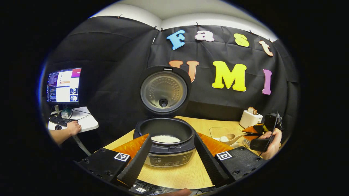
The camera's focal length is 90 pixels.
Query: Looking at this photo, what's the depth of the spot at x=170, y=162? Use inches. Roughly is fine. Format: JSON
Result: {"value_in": 7}
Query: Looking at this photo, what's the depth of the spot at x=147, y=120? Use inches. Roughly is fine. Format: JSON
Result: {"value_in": 12}
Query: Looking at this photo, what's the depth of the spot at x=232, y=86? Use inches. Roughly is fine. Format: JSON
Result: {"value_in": 25}
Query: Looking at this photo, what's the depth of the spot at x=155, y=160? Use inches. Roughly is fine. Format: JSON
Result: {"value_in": 7}
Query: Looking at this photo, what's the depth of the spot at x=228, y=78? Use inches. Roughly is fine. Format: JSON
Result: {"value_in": 25}
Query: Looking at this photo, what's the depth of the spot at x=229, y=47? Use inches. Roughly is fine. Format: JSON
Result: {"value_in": 23}
